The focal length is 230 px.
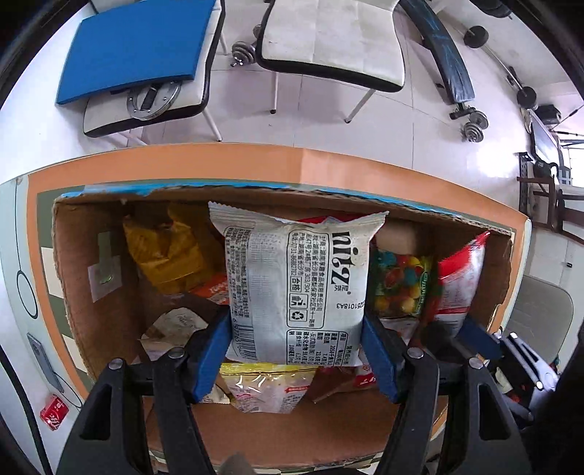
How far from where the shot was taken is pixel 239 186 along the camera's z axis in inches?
3.26

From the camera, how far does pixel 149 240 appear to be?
0.142 m

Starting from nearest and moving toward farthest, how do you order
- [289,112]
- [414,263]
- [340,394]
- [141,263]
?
[141,263] → [414,263] → [340,394] → [289,112]

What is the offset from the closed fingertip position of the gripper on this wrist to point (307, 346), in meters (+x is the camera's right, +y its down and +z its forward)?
(0.007, 0.012, -0.031)

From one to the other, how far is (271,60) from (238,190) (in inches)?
21.45

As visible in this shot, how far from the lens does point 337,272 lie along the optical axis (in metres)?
0.089

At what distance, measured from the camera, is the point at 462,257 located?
95mm

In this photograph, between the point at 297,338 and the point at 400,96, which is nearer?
the point at 297,338

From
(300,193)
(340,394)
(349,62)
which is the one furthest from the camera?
(349,62)

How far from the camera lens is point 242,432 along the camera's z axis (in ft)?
0.577

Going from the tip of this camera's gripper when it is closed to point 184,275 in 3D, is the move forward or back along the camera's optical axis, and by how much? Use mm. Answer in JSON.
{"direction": "forward", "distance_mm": 24}

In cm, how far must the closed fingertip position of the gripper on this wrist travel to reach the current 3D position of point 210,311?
10.1

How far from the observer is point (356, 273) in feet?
0.291

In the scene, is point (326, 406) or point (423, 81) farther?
point (423, 81)

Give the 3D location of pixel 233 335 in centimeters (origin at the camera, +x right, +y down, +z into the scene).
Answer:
(-3.0, 4.3, 10.2)

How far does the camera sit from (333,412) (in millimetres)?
216

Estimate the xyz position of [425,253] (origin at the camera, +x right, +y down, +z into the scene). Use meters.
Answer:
(0.145, 0.005, 0.216)

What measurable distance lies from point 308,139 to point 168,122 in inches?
24.25

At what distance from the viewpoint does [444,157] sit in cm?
92.3

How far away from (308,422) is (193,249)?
223mm

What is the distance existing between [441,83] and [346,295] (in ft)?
4.914

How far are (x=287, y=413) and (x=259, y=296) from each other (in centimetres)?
19.4

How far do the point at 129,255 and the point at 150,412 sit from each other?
0.179 meters

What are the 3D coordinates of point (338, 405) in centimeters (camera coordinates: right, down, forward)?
(5.6, 19.7, 22.7)

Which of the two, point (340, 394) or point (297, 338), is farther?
point (340, 394)

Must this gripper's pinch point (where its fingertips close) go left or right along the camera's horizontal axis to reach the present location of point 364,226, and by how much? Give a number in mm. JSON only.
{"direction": "right", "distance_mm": 30}

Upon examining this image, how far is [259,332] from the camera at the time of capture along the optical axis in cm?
9.8
